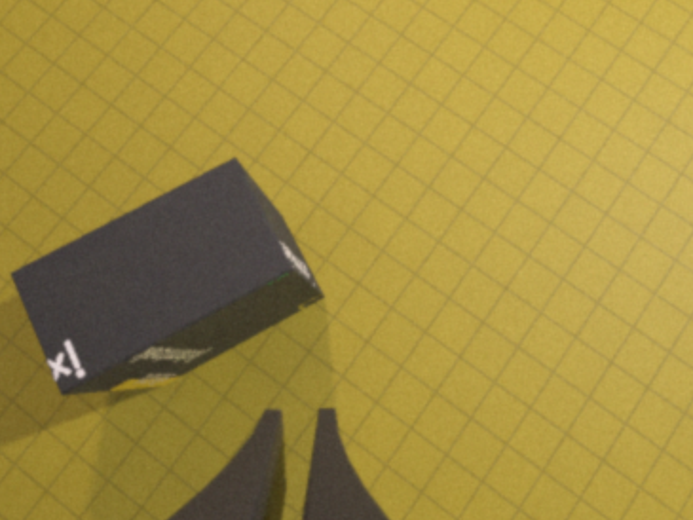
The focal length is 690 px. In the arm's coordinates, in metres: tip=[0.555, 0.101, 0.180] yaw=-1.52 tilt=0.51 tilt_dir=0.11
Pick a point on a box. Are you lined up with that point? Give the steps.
Box: at (166, 285)
Going straight down, the gripper lands at: (364, 393)
Gap right in the image ≈ -0.050 m
Gap up in the image ≈ 0.034 m
Image right, in the arm's axes = (cos(yaw), sin(yaw)) = (cos(-1.52), sin(-1.52)) = (0.051, -0.999)
Image up, in the arm's axes = (-sin(yaw), cos(yaw)) = (0.999, 0.051)
Move = gap right × image right + gap up × image up = -0.050 × (0.051, -0.999) + 0.034 × (0.999, 0.051) = (0.031, 0.052) m
Goal = tip + move = (0.555, 0.101) + (0.031, 0.052) = (0.586, 0.153) m
Length of the move = √(0.031² + 0.052²) = 0.061 m
Lined up (within 0.02 m)? 0.061 ≥ 0.02, so no
